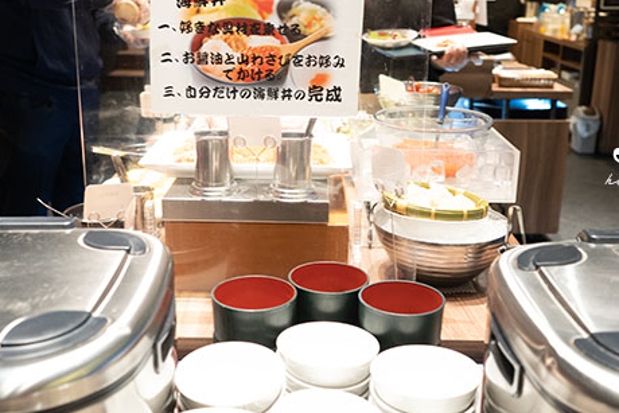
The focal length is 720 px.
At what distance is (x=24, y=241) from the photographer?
94 cm

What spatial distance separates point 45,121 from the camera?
102 inches

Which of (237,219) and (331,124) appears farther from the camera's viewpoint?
(331,124)

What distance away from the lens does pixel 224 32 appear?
1.22 metres

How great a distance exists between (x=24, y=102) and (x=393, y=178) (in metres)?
1.65

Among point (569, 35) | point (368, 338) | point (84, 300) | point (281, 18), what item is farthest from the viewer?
point (569, 35)

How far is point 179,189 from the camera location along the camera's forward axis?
1320 millimetres

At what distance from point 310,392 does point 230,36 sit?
0.61 meters

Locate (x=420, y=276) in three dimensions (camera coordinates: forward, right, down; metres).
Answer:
(1.31, 0.20, 0.13)

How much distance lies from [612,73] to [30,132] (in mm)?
4884

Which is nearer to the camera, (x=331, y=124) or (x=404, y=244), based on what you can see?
(x=404, y=244)

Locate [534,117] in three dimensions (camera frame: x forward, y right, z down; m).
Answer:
(3.91, 1.23, -0.49)

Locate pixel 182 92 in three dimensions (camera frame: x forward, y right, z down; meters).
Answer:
(1.25, -0.22, -0.20)

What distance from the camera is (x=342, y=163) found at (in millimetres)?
1409

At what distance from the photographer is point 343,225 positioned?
1.29 meters

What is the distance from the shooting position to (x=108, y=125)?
1469 mm

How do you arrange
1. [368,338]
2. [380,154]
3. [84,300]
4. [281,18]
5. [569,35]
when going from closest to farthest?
1. [84,300]
2. [368,338]
3. [281,18]
4. [380,154]
5. [569,35]

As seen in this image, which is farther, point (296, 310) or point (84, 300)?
point (296, 310)

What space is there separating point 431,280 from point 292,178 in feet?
1.03

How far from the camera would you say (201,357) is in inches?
39.2

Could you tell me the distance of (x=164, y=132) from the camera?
1461 mm

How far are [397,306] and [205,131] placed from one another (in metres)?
0.47

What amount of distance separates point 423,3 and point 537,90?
8.92ft
